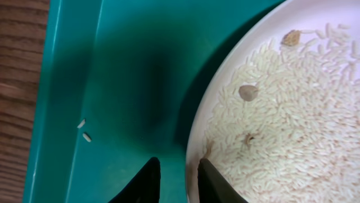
**what sideways move puts the gripper in line with the pale pink plate at <284, 15>, in centimetres?**
5.2 cm to the right

**Relative to the gripper, is the teal serving tray at <112, 67> on the left?**
Yes

**I need the approach-axis distance from the fingertips to the pale pink plate at <284, 15>. Give it in centimetres.**
2.7 cm

**Forward gap along the gripper's axis between gripper tips and the teal serving tray at <112, 67>, in centimetres?**
2.9 cm

